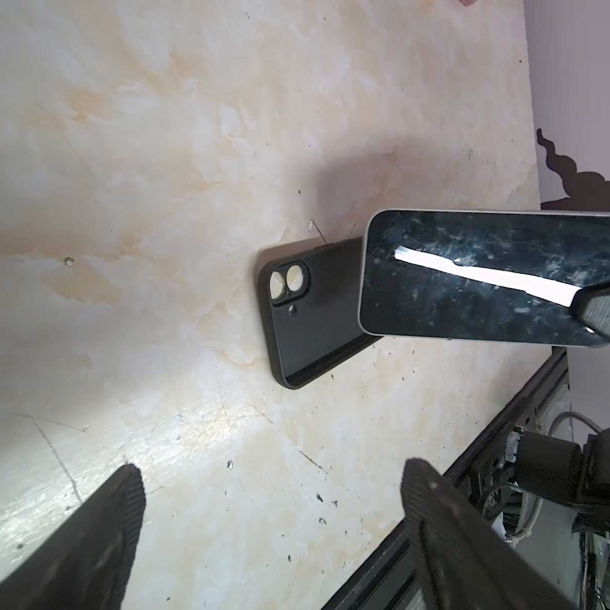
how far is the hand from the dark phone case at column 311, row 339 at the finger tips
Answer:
13.3 cm.
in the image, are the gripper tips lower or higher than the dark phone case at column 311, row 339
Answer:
Lower.
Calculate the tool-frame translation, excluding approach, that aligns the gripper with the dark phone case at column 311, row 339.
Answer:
Right by 2.9 cm, then down by 3.9 cm.
